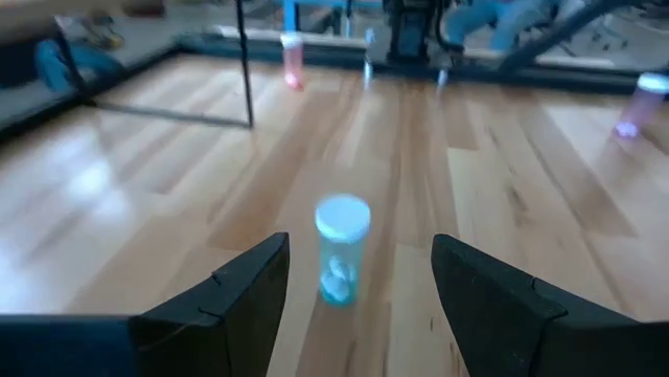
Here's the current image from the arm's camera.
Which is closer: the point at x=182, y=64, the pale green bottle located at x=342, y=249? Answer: The pale green bottle located at x=342, y=249, I think.
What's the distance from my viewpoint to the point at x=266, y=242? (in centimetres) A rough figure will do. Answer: The point at x=266, y=242 sits about 10 cm away.
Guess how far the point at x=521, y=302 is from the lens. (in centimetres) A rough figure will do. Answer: Maybe 7 cm.
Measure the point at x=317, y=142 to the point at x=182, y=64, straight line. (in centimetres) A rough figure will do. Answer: Roughly 31 cm in a straight line.
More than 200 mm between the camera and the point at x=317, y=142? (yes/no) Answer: yes
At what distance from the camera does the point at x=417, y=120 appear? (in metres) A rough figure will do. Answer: About 0.39 m.
